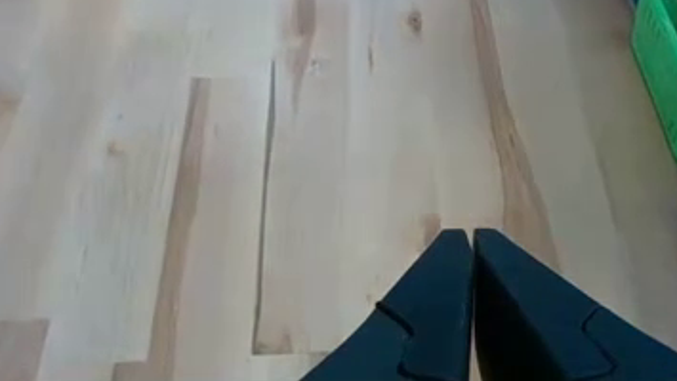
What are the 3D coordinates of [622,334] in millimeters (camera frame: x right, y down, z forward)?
(31, 16, 65)

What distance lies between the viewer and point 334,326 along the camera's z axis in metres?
0.283

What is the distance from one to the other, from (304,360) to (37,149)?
17.8 centimetres

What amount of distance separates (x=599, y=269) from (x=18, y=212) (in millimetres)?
281

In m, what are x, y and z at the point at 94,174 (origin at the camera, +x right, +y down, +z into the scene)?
(-0.120, -0.009, 0.329)

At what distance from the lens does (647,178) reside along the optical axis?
1.031 ft

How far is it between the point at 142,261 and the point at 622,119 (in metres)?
0.262

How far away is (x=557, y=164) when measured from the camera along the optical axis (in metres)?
0.321

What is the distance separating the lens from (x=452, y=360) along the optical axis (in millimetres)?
63

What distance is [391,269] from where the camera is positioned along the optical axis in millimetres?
295

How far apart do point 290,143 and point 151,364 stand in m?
0.124

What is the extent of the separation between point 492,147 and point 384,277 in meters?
0.094

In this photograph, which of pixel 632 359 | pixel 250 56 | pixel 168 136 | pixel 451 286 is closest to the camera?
pixel 632 359

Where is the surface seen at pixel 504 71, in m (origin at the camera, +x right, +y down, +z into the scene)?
(0.098, -0.070, 0.354)

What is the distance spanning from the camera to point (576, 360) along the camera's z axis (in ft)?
0.200

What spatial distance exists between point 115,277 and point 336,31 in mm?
182

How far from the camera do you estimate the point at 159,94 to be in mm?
353

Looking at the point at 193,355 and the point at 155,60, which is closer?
the point at 193,355

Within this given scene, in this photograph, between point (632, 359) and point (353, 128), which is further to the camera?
point (353, 128)

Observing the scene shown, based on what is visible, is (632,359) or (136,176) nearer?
(632,359)

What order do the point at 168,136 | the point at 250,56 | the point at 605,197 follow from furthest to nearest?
the point at 250,56 > the point at 168,136 > the point at 605,197

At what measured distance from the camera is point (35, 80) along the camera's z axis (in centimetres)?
36.0

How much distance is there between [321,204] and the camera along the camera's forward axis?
0.315 meters
